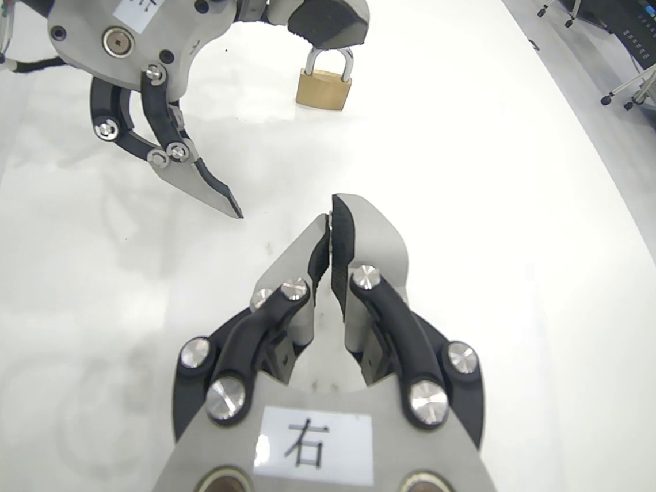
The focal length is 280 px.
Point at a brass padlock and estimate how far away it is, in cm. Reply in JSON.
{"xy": [325, 90], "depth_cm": 23.7}
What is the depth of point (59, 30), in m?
0.102
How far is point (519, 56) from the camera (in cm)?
37.0
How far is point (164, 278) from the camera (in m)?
0.167
